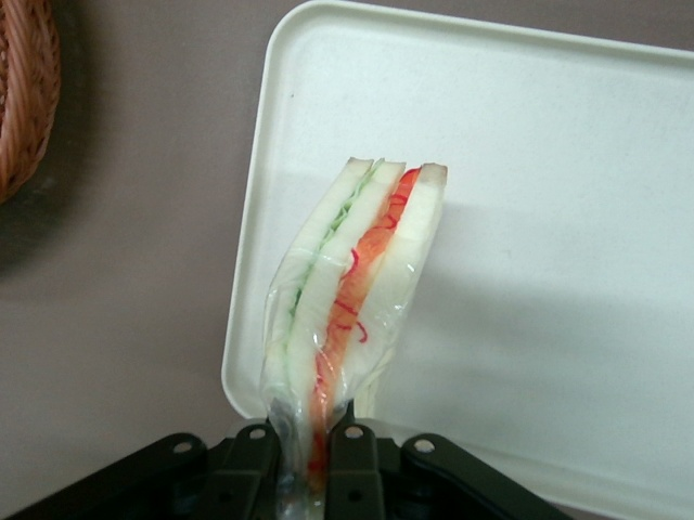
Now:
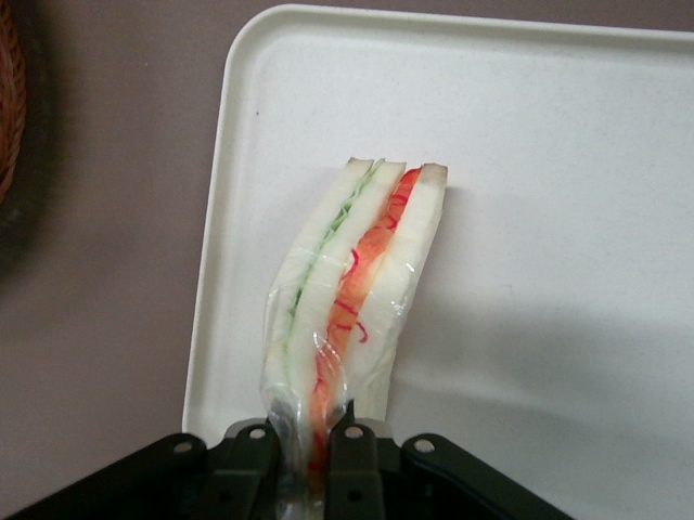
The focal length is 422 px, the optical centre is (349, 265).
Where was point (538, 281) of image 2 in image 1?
[532, 247]
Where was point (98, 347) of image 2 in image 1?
[135, 306]
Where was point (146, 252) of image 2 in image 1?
[184, 220]
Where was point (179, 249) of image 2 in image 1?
[215, 217]
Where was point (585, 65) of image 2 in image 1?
[578, 68]
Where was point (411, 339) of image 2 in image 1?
[425, 296]
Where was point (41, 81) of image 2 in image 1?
[76, 54]
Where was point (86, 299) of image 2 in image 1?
[123, 263]
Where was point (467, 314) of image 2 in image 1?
[473, 274]
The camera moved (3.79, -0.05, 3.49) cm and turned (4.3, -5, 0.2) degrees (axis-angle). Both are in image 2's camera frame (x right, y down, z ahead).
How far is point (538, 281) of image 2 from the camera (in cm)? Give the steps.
Same point in image 1: (532, 247)
Lens distortion: small
Corrected for the turn = (532, 247) rotated by (-4.3, 5, -0.2) degrees = (577, 278)
Parallax in x = 577 - 538 = 39 px
Pixels from centre = 577 - 349 = 228 px
Depth = (focal length * move right - pixels from centre * move ahead) / parallax = (422 * 3.79 - 228 * 3.49) / 39 = (1599.38 - 795.72) / 39 = 803.66 / 39 = 20.6 cm
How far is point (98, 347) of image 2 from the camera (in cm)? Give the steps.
Same point in image 1: (135, 306)
Lens distortion: small
Corrected for the turn = (135, 306) rotated by (-4.3, 5, -0.2) degrees = (178, 337)
Parallax in x = 178 - 98 = 80 px
Pixels from centre = 178 - 349 = -171 px
Depth = (focal length * move right - pixels from centre * move ahead) / parallax = (422 * 3.79 - (-171) * 3.49) / 80 = (1599.38 - (-596.79)) / 80 = 2196.17 / 80 = 27.5 cm
